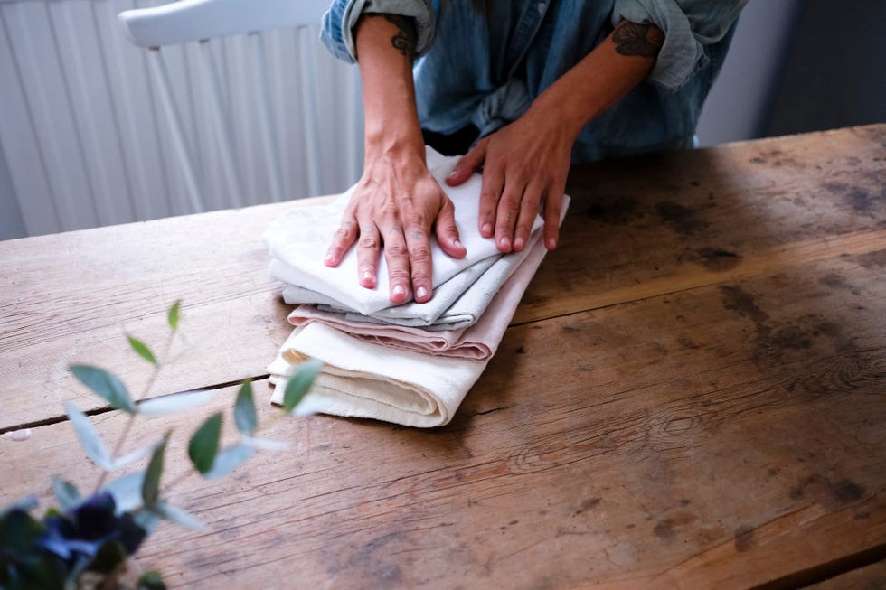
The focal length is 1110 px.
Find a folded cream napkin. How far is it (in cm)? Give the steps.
Location: (395, 367)
Edge pixels: (276, 402), (504, 332)
Size in the image = √((504 - 276)² + (402 - 332)²) = 239 px
True size ≈ 24.4 cm
Depth = focal length × true size / size in the image = 1110 × 24.4 / 239 = 113.3 cm
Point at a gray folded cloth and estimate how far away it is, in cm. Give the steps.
Location: (444, 300)
Edge pixels: (287, 302), (525, 258)
Size in the image = √((525 - 287)² + (302 - 258)²) = 242 px
True size ≈ 25.9 cm
Depth = focal length × true size / size in the image = 1110 × 25.9 / 242 = 118.8 cm
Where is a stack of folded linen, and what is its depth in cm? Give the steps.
Location: (400, 335)
Edge pixels: (268, 368), (528, 284)
Size in the image = √((528 - 268)² + (368 - 284)²) = 273 px
True size ≈ 28.8 cm
Depth = focal length × true size / size in the image = 1110 × 28.8 / 273 = 117.1 cm
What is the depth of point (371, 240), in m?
1.23
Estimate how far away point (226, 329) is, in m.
1.21
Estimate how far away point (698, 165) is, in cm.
157.7
